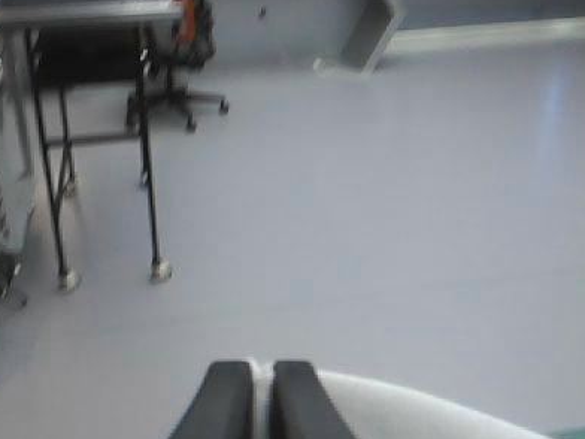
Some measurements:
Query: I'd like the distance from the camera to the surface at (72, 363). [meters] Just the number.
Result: 1.90
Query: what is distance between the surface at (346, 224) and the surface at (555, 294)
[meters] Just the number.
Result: 0.70
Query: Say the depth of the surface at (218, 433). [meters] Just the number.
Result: 0.09
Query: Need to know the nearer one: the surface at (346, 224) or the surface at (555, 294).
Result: surface at (555, 294)
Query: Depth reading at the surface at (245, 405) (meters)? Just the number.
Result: 0.10
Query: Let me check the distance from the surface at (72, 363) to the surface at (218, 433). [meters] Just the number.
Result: 1.93
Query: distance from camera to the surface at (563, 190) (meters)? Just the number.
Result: 2.68
